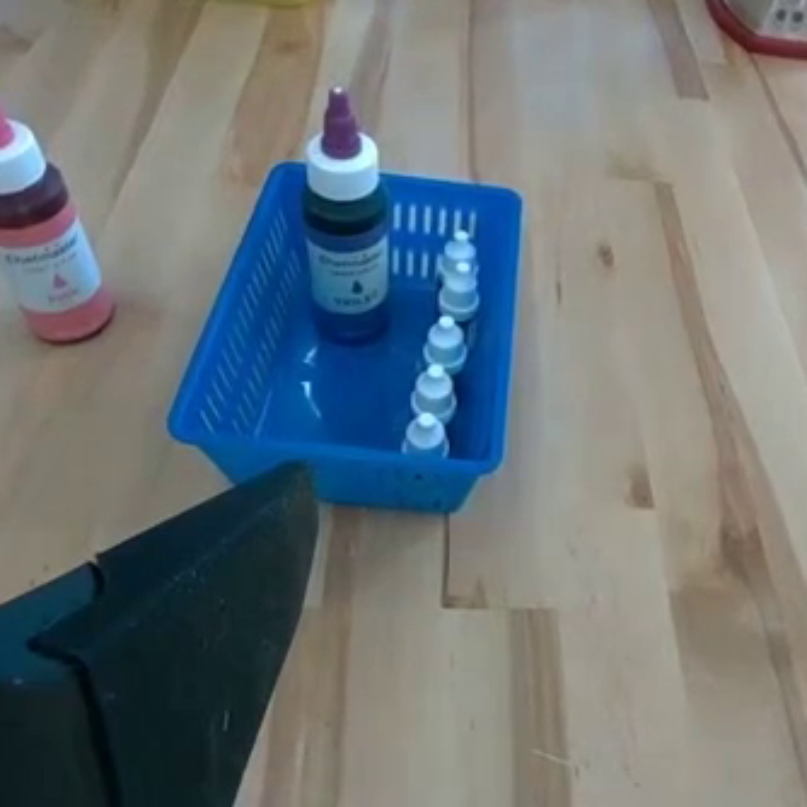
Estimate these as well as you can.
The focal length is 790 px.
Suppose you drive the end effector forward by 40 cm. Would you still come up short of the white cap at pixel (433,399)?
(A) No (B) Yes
A
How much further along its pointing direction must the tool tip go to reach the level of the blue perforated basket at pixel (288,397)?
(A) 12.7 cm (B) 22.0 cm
B
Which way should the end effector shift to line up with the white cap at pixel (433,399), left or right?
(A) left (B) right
A
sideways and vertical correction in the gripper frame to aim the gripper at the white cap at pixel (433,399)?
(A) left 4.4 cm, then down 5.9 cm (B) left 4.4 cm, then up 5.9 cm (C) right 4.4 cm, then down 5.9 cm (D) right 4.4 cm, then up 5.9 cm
A
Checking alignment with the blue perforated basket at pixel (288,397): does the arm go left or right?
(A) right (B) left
B
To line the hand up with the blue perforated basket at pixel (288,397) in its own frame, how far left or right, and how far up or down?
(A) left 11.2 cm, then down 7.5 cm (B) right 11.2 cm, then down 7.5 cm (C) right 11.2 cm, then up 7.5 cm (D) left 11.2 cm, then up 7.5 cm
A
